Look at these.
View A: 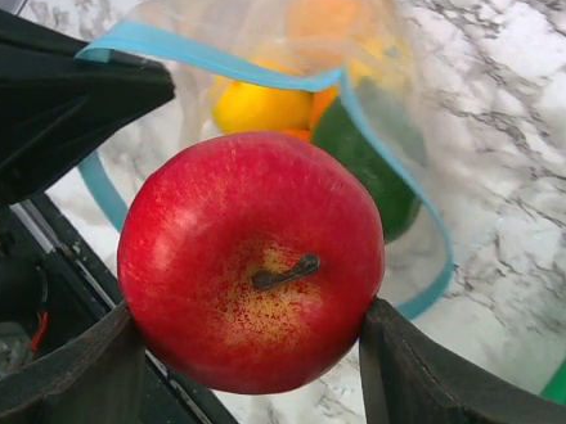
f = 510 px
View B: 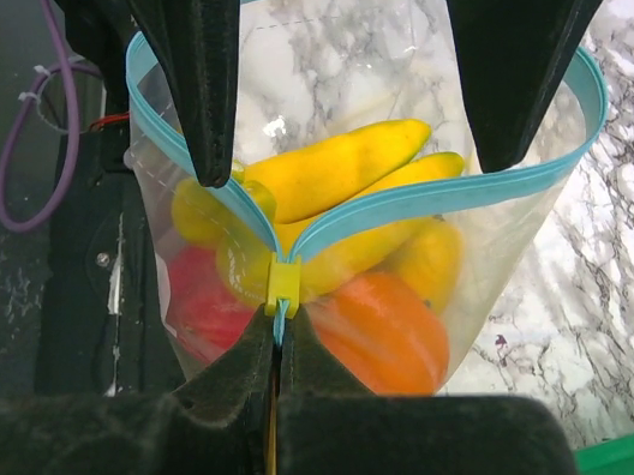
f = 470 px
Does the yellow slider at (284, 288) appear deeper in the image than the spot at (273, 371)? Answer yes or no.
Yes.

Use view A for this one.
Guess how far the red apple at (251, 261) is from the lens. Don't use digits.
Twelve centimetres.

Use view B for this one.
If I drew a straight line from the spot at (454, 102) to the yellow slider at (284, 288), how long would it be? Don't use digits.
Forty-one centimetres.

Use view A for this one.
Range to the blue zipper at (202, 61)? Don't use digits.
Eighteen centimetres.

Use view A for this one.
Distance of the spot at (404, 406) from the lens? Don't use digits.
Nine centimetres.

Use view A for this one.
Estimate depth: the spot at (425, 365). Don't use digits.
Nine centimetres.

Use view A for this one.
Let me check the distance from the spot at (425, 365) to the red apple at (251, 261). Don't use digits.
Five centimetres.

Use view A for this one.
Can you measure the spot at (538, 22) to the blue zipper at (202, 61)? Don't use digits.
Twenty-seven centimetres.

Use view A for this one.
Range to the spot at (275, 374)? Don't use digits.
Thirteen centimetres.

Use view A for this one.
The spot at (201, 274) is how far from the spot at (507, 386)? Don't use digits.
Seven centimetres.

